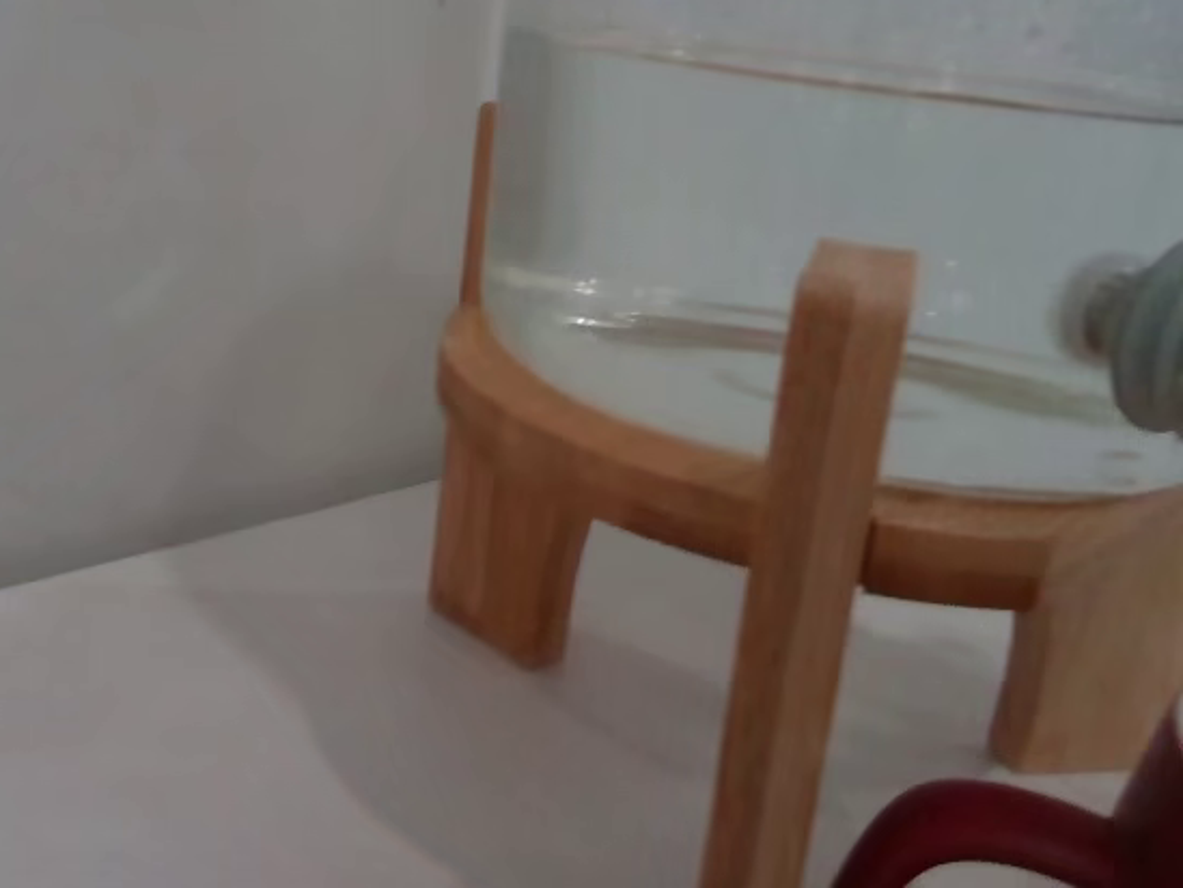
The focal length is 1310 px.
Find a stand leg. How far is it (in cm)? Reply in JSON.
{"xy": [845, 343], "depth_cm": 17.0}
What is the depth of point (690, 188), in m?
0.24
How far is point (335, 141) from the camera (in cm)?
39.7
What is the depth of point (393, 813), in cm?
28.7
